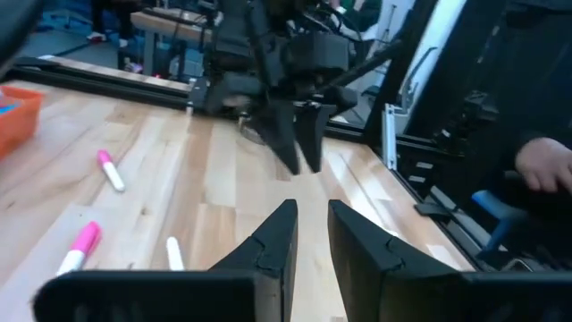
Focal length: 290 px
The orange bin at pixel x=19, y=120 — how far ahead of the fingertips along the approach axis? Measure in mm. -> Roughly 240 millimetres
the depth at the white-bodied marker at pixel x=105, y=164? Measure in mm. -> Roughly 358 millimetres
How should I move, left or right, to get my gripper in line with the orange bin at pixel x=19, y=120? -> Left
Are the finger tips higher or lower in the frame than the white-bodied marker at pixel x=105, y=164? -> Lower
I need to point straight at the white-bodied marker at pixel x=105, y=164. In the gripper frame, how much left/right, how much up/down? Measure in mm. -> Left: 238 millimetres, down: 67 millimetres
